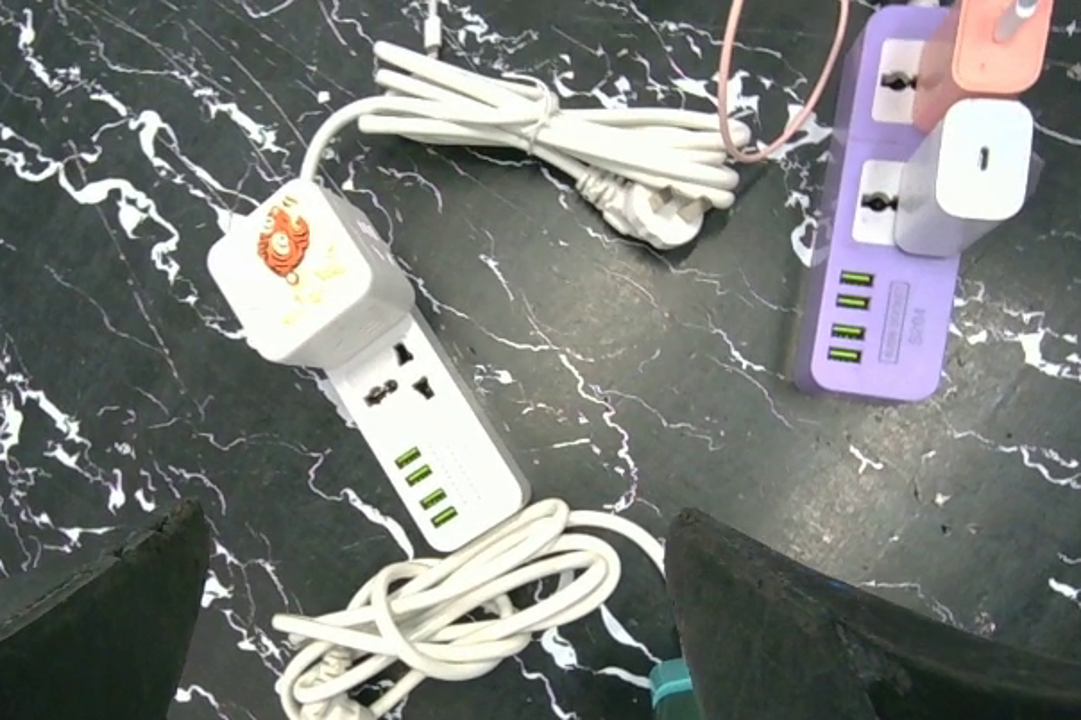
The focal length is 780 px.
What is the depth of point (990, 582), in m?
0.325
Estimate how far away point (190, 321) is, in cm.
41.0
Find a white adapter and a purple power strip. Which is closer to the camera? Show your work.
White adapter: at (963, 188), depth ≈ 26.3 cm
Purple power strip: at (874, 332), depth ≈ 30.9 cm
Comparison: 26.3 < 30.9
Closer to the camera: white adapter
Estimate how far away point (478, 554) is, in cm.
35.4
